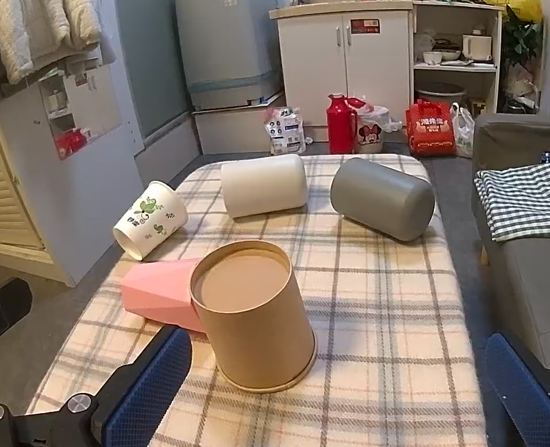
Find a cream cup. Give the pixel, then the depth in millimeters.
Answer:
(265, 186), 433 millimeters

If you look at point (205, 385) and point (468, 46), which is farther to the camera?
point (468, 46)

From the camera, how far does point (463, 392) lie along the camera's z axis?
0.698ft

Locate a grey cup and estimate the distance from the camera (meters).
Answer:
[382,199], 0.358 meters

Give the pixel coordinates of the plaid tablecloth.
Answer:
(369,386)

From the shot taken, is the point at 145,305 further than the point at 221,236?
No

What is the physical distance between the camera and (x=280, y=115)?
1.871 meters

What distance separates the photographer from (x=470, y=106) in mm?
1776

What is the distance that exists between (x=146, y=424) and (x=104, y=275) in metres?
1.408

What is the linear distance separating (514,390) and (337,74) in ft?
6.325

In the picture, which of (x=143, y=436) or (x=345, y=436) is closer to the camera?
(x=143, y=436)

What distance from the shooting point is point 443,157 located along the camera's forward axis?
1643mm

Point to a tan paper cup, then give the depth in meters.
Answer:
(254,318), 0.216 meters

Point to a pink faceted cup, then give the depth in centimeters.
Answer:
(158,292), 29.6 centimeters

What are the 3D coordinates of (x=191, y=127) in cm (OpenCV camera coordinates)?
(-53.5, -58.9, 211.3)

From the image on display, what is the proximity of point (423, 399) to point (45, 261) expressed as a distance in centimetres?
152.0

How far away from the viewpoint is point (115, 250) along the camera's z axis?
56.90 inches

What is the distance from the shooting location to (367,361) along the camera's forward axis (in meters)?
0.259

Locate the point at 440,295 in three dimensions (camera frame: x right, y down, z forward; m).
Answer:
(0.151, 0.067, 0.296)

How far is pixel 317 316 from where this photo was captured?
310 mm

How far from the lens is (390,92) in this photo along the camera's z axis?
5.704ft

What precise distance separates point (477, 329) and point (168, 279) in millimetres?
835
